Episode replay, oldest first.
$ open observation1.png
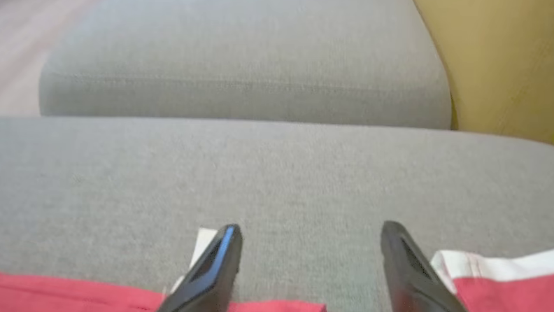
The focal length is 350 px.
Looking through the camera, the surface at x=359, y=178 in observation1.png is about 25.0 cm away.
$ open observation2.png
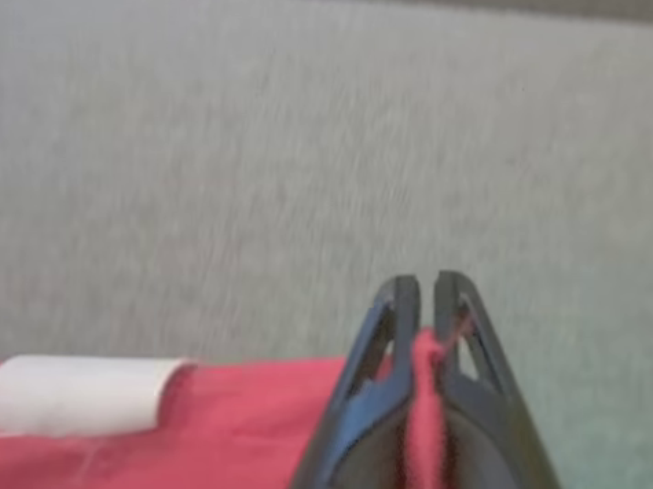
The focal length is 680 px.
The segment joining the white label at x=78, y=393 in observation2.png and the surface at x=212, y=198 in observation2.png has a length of 6.1 cm.
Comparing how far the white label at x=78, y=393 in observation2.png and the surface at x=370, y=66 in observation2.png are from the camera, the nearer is the white label at x=78, y=393 in observation2.png.
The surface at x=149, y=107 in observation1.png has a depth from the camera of 44.8 cm.
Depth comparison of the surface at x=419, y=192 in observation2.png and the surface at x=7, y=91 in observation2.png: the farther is the surface at x=7, y=91 in observation2.png.
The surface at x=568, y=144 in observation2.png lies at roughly 19.2 cm from the camera.
